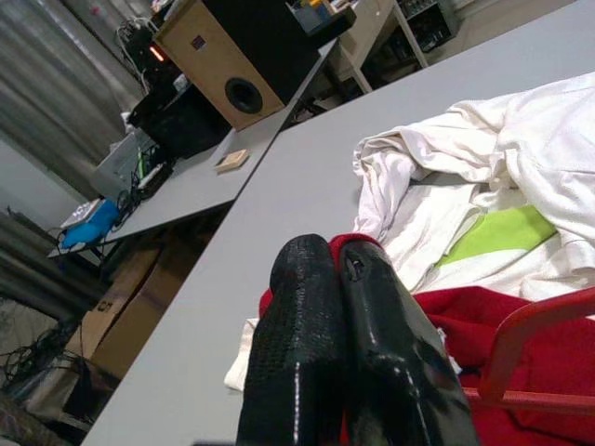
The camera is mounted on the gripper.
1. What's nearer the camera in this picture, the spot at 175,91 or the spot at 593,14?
The spot at 593,14.
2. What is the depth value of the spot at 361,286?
Approximately 68 mm.
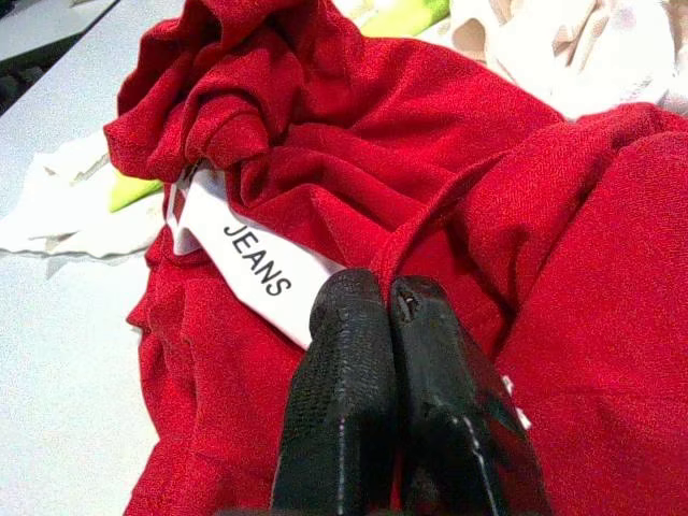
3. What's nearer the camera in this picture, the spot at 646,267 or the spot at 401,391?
The spot at 401,391.
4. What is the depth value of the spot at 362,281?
Approximately 85 mm.
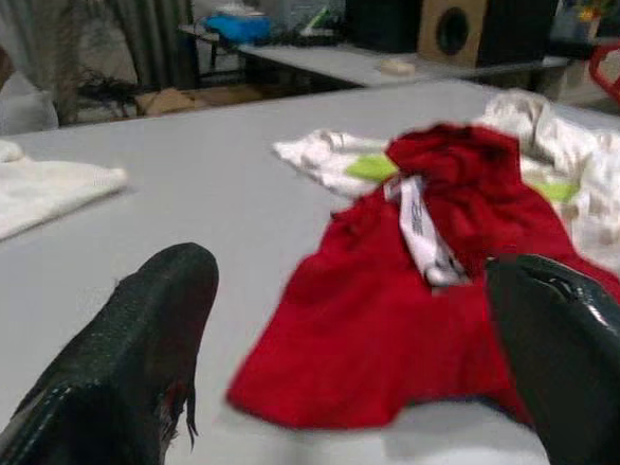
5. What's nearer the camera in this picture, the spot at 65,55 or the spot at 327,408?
The spot at 327,408.
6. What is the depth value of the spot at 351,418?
Approximately 210 mm.
